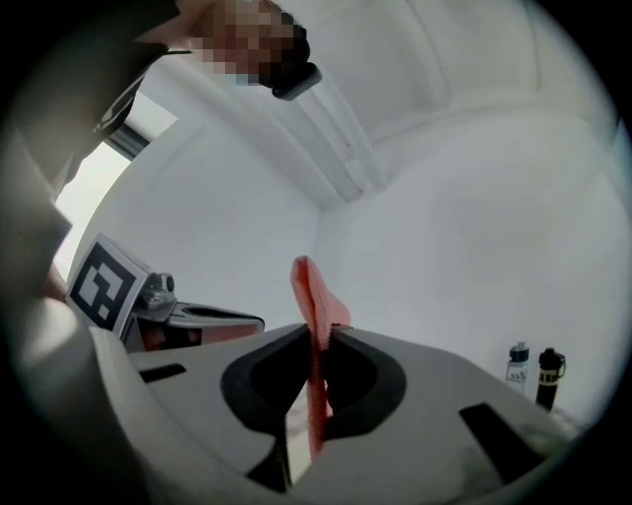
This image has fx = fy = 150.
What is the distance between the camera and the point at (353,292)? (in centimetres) 63.8 centimetres.
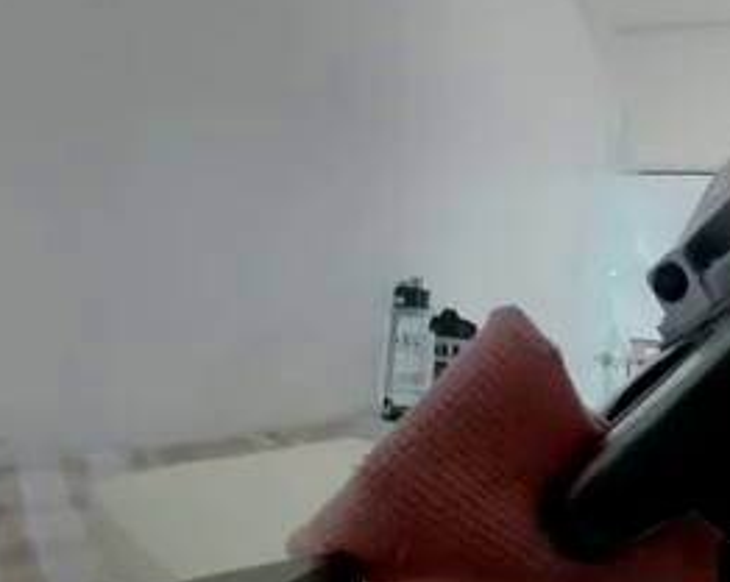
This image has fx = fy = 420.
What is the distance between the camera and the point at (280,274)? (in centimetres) 67.2 centimetres.
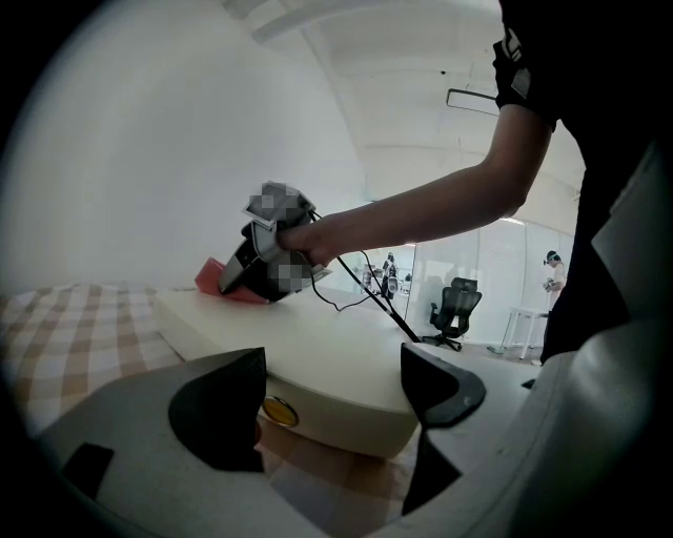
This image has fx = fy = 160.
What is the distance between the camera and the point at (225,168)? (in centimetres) 43.9 centimetres.
